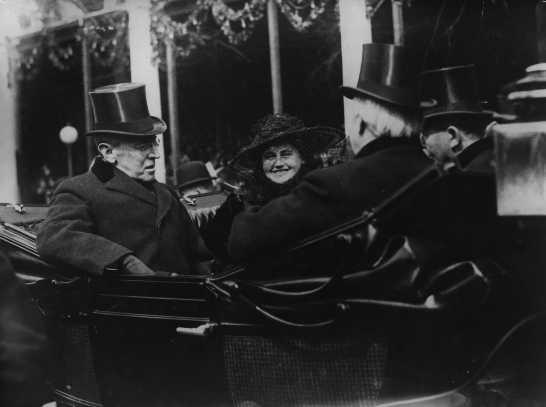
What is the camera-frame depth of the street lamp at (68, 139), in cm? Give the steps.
Opposite edges: (61, 128), (72, 176)
Real size across the line of sight ≈ 30.5 cm
Size in the image = √((72 - 61)² + (176 - 128)²) = 49 px
Focal length ≈ 500 px
Depth = focal length × real size / size in the image = 500 × 30.5 / 49 = 311.2 cm
